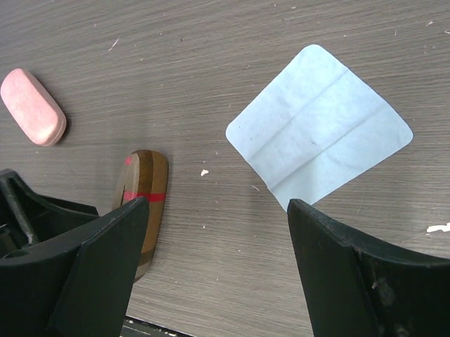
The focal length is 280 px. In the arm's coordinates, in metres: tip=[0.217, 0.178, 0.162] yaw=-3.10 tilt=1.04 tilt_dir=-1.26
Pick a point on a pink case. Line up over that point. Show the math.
Pink case: pixel (36, 112)
Spot straight below the gripper: (281, 202)
Gap right in the picture ~ -0.350 m
Gap up in the picture ~ 0.134 m
Picture right, in the arm's axes = (cos(yaw), sin(yaw)) = (cos(-3.10), sin(-3.10)) = (-0.999, -0.042)
Picture up, in the arm's axes = (-sin(yaw), cos(yaw)) = (0.042, -0.999)
Move = gap right * picture right + gap up * picture up = -0.350 * (-0.999, -0.042) + 0.134 * (0.042, -0.999) = (0.355, -0.119) m
Goal = tip + move = (0.217, 0.178) + (0.355, -0.119) = (0.572, 0.059) m
Distance to move = sqrt(0.355**2 + (-0.119)**2) = 0.374 m
Already lined up (within 0.02 m)? 0.374 >= 0.02, so no
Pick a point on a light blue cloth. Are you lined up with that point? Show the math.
Light blue cloth: pixel (318, 128)
Spot straight below the gripper: (281, 202)
Gap right in the picture ~ 0.039 m
Gap up in the picture ~ 0.073 m
Picture right, in the arm's axes = (cos(yaw), sin(yaw)) = (cos(-3.10), sin(-3.10)) = (-0.999, -0.042)
Picture up, in the arm's axes = (-sin(yaw), cos(yaw)) = (0.042, -0.999)
Move = gap right * picture right + gap up * picture up = 0.039 * (-0.999, -0.042) + 0.073 * (0.042, -0.999) = (-0.036, -0.075) m
Goal = tip + move = (0.217, 0.178) + (-0.036, -0.075) = (0.181, 0.103) m
Distance to move = sqrt((-0.036)**2 + (-0.075)**2) = 0.083 m
Lined up (within 0.02 m)? 0.083 >= 0.02, so no
